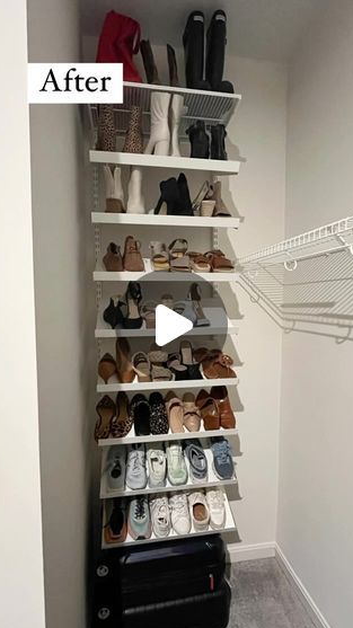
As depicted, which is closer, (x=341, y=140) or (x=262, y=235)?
(x=341, y=140)

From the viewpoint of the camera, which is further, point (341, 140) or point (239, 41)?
point (239, 41)

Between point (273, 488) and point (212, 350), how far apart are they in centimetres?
88

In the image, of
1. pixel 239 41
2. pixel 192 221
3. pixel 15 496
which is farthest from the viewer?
pixel 239 41

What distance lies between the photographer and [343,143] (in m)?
1.23

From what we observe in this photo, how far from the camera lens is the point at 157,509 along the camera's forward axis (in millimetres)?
1313

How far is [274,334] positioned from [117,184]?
103 cm

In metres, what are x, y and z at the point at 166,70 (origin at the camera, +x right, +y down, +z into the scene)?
(-0.05, -1.10, 1.52)

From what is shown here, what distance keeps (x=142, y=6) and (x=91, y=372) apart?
149cm

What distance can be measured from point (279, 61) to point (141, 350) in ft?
4.98

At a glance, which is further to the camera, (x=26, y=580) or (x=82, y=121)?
(x=82, y=121)

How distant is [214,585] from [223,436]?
567 mm

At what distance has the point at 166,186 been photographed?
51.2 inches

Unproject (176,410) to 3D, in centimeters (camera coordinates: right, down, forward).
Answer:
(0, 41, 135)

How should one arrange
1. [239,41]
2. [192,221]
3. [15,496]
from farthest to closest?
[239,41]
[192,221]
[15,496]

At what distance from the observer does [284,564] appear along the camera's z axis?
1.60 meters

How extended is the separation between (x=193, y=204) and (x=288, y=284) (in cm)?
60

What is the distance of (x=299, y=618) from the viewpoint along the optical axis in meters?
1.36

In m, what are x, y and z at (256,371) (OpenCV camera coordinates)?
(0.41, 0.29, 1.66)

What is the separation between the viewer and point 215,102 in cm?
132

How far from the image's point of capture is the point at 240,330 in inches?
64.6

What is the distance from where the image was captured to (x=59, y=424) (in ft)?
2.48

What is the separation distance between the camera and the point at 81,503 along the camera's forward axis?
1.13 meters
